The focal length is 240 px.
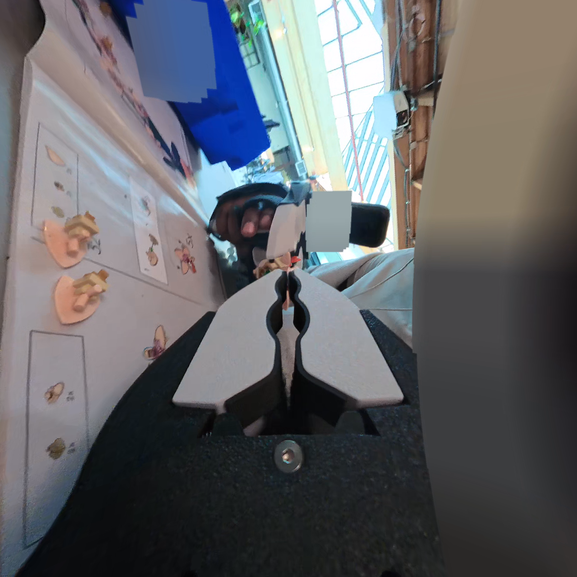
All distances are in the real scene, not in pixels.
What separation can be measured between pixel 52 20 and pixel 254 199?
0.145 meters

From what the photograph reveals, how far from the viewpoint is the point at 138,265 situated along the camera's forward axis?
139mm

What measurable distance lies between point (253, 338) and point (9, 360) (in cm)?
6.9

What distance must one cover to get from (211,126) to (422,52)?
438.7 centimetres

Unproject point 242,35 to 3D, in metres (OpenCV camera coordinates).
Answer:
(-0.862, -4.788, 4.583)

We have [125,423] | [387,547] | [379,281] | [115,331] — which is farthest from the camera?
[379,281]

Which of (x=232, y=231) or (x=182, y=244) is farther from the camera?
(x=232, y=231)

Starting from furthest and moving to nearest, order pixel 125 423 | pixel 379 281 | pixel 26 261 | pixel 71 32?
1. pixel 379 281
2. pixel 71 32
3. pixel 26 261
4. pixel 125 423

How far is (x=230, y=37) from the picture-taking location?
0.856 ft

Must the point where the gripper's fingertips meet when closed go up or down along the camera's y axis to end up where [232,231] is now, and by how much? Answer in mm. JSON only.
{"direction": "up", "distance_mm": 48}

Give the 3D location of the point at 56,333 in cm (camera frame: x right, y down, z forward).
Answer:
(-8.0, 1.6, 8.4)

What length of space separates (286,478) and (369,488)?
0.016 meters

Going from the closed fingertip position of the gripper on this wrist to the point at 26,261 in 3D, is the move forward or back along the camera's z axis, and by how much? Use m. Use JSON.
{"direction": "back", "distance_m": 0.061}

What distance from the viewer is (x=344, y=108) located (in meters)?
4.847

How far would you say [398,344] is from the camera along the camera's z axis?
8.0 centimetres

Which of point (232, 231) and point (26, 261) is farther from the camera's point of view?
point (232, 231)

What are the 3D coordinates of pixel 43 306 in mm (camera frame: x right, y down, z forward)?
(-84, 6, 83)

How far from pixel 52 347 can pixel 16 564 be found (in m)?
0.053

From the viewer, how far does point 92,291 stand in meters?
0.094

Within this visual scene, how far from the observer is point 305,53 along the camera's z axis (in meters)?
4.625

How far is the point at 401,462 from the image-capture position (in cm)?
4.8

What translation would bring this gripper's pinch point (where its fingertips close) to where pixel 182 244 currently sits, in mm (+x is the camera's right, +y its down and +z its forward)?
(-90, -28, 61)

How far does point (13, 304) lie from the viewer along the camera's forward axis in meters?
0.075

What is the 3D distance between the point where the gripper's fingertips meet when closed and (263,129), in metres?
0.309

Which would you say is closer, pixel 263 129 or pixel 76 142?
pixel 76 142

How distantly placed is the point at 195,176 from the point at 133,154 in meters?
0.148

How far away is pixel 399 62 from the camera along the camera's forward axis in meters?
3.198
